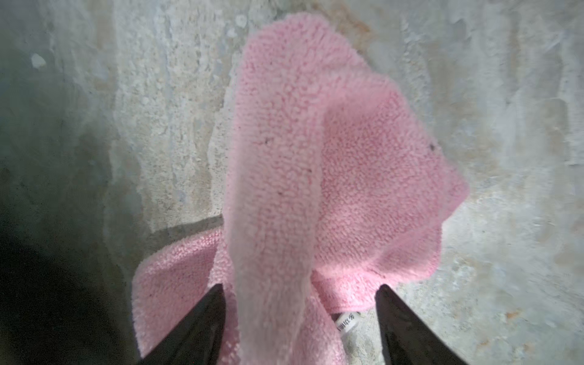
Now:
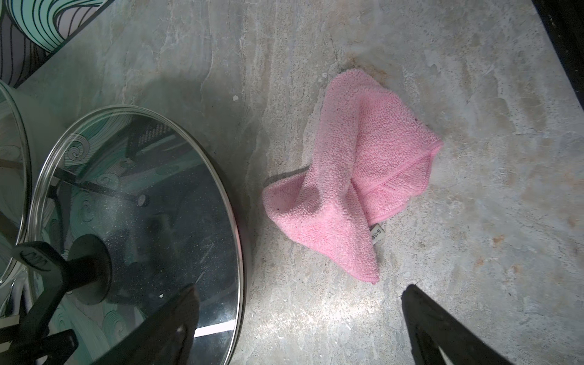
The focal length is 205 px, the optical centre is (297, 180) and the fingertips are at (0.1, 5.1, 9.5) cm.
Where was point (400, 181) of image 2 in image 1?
[395, 263]
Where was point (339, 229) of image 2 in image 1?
out of view
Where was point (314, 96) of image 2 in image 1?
[223, 70]
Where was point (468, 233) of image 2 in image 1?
[476, 307]
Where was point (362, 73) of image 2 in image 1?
[327, 30]
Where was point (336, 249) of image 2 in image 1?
out of view
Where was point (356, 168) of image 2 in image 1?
[317, 248]
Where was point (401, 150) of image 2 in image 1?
[401, 211]
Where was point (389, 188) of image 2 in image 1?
[376, 274]
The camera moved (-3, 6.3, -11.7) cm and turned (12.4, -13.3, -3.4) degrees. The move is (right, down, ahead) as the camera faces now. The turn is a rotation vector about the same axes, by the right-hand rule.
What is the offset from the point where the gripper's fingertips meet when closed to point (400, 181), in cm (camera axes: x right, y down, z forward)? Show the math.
Same point in image 1: (395, 263)
Lens distortion: small
With the camera's turn undone = (395, 263) rotated by (-12.4, 13.3, 3.4) degrees = (474, 351)
Disparity in y = 351 - 181 = 170 px
Pixels from centre = 351 - 180 = 171 px
Depth = (focal length · move down - pixels from centre · move ahead) / disparity = (205 · 6.3 - 171 · (-11.7)) / 170 = (1291.5 - (-2000.7)) / 170 = 3292.2 / 170 = 19.4 cm
Right of the camera = (x - centre x) · depth / focal length = (400 - 297) · 19.4 / 205 = 9.7 cm
Down from the camera = (y - centre y) · depth / focal length = (181 - 180) · 19.4 / 205 = 0.1 cm
Offset = (right, down, depth) - fingertips = (9.7, 0.1, 19.4) - (0.1, 5.1, 9.5) = (9.6, -5.0, 9.9) cm
If I closed now, would that point be between the fingertips? no
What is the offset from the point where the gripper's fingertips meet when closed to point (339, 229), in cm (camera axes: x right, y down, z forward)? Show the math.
Same point in image 1: out of view, so can't triangulate
Depth by eye ≈ 18.2 cm
Right of the camera ≈ 3.8 cm
Down from the camera ≈ 4.0 cm
Offset = (right, down, depth) - fingertips = (3.8, 4.0, 18.2) - (0.1, 5.1, 9.5) = (3.7, -1.1, 8.7) cm
If I closed now, would that point be between the fingertips? no
